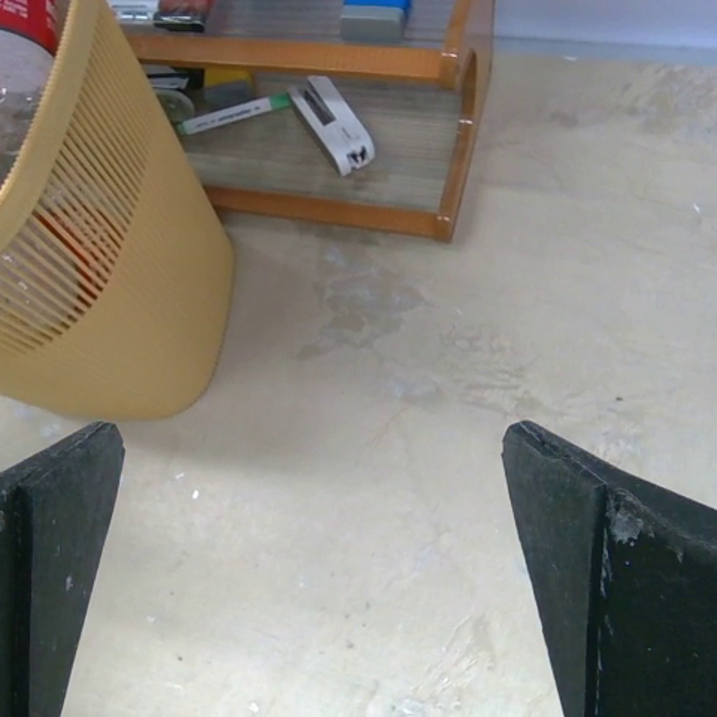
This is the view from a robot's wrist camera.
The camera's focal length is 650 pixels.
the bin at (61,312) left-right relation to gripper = Left.
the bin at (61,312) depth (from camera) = 35.6 cm.
